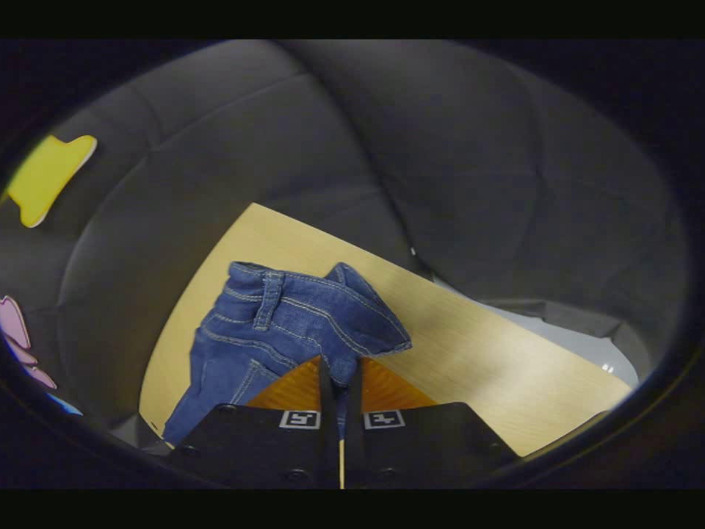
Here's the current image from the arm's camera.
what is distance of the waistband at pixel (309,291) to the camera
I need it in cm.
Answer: 17.2 centimetres
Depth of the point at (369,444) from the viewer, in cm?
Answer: 4.7 centimetres
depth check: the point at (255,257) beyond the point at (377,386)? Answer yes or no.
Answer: yes
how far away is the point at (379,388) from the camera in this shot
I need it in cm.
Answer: 9.6 centimetres
